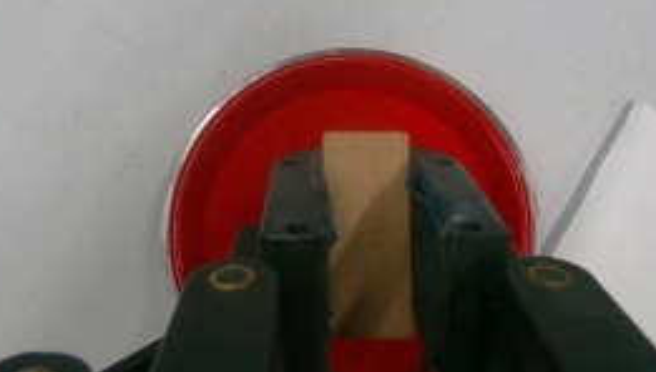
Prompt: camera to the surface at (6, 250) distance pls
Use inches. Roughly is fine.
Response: 5 in.

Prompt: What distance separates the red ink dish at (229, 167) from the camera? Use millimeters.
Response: 117 mm.

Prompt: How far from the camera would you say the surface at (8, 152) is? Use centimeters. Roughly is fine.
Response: 13 cm.

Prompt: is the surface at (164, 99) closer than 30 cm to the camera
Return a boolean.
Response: True

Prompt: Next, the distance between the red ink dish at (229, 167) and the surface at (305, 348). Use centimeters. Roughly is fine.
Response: 5 cm.

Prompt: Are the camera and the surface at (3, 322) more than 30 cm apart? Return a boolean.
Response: False

